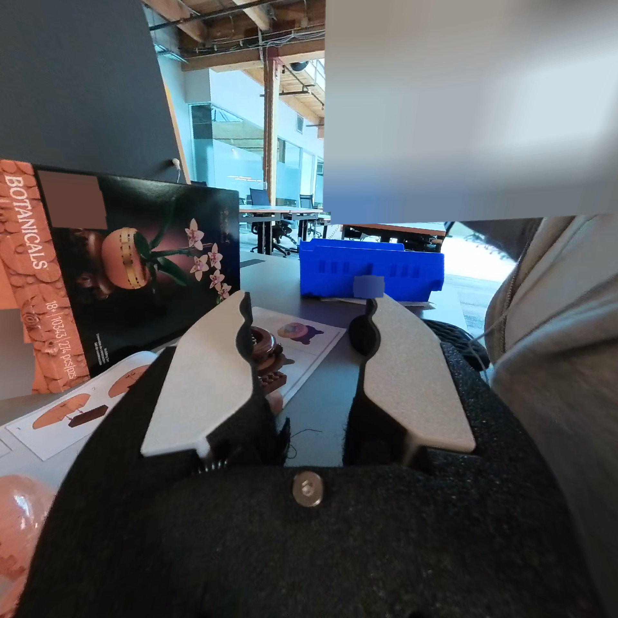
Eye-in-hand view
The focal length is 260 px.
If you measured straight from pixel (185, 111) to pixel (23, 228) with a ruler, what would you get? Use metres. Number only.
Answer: 5.888
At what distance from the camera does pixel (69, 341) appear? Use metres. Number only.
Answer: 0.236
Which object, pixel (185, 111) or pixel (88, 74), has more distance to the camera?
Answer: pixel (185, 111)
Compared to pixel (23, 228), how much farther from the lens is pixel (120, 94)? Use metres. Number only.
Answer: 0.158
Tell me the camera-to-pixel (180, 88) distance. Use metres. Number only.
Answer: 4.371
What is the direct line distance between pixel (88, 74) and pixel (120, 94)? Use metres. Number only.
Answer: 0.035
